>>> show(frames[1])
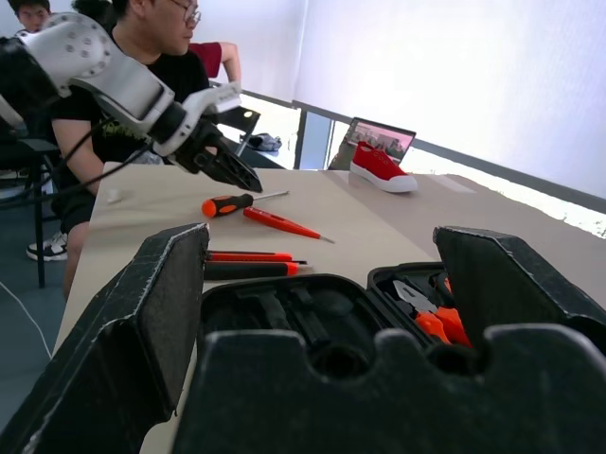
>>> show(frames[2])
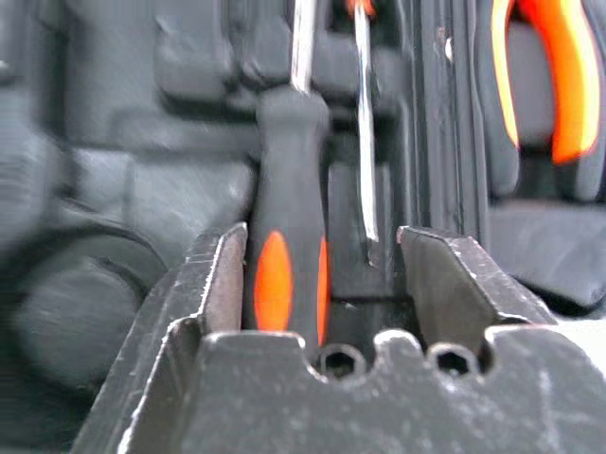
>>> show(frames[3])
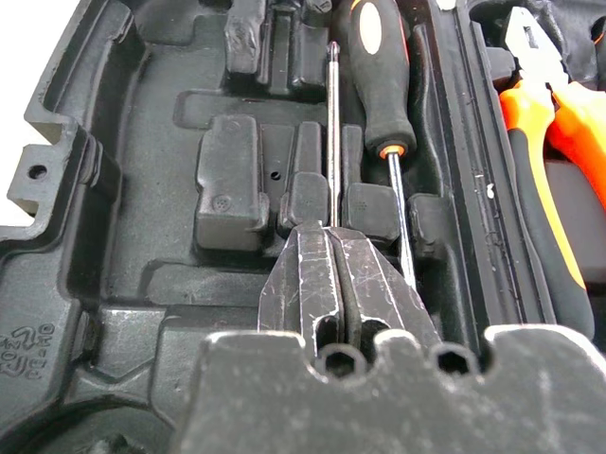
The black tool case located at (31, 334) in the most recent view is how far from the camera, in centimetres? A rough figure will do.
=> The depth is 9 cm.
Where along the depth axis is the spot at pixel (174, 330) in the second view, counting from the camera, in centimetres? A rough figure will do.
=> That's 6 cm.
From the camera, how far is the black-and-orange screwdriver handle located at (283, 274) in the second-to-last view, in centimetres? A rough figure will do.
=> That's 10 cm.
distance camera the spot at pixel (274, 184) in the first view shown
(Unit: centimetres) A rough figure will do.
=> I'd estimate 64 cm.
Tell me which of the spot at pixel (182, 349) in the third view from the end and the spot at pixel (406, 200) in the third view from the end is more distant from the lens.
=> The more distant is the spot at pixel (406, 200) in the third view from the end.
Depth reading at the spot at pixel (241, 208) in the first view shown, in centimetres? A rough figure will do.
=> About 51 cm from the camera.
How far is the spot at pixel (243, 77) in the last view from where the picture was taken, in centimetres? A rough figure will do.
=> Roughly 15 cm from the viewpoint.
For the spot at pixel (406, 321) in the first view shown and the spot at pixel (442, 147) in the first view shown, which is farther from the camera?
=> That would be the spot at pixel (442, 147) in the first view shown.
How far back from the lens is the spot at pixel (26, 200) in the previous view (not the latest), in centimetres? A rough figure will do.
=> 10 cm or so.
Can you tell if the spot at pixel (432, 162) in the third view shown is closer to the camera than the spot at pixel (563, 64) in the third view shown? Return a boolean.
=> True
